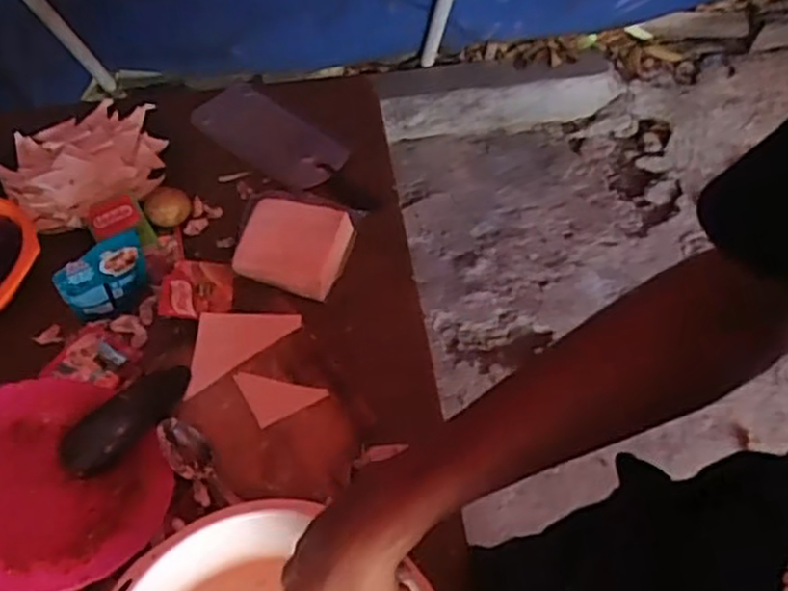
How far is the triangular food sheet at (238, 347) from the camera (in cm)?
75.9
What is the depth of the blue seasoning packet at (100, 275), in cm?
77.1
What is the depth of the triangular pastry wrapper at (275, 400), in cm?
71.9
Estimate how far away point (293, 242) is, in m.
0.824
